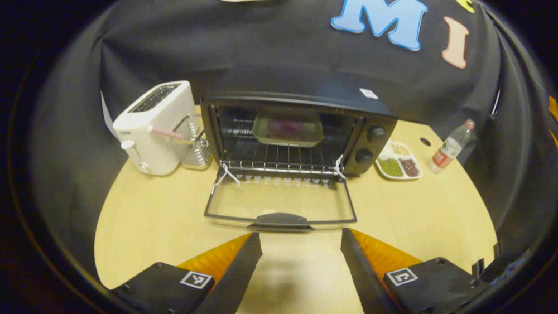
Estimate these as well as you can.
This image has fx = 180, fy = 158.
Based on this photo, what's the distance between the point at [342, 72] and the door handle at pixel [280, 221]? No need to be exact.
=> 53 centimeters.
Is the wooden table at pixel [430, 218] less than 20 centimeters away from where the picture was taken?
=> No.
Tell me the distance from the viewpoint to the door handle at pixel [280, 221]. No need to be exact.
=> 27 centimeters.
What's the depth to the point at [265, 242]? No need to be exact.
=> 28 centimeters.
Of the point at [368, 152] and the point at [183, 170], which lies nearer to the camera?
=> The point at [368, 152].
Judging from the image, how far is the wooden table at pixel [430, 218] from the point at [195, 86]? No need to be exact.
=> 85 centimeters.
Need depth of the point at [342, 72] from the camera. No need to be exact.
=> 50 centimeters.
